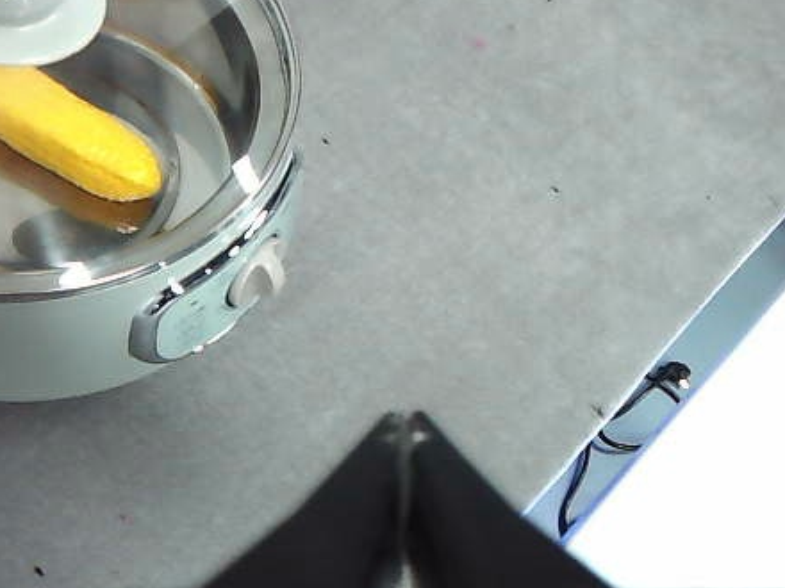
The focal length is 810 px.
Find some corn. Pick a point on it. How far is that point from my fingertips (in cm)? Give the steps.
Where the fingertips would meet: pixel (403, 438), depth ≈ 13.3 cm
Corn: pixel (38, 120), depth ≈ 39.5 cm
Forward = object depth - fingertip depth = 39.5 - 13.3 = 26.2 cm
Right of the fingertips ≈ -17.7 cm
Down from the fingertips ≈ -10.2 cm
Straight-line distance = sqrt(forward^2 + right^2 + down^2) = sqrt(26.2^2 + (-17.7)^2 + (-10.2)^2) = 33.2 cm
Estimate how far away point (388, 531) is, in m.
0.104
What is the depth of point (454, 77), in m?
0.599
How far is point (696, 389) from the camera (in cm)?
54.4
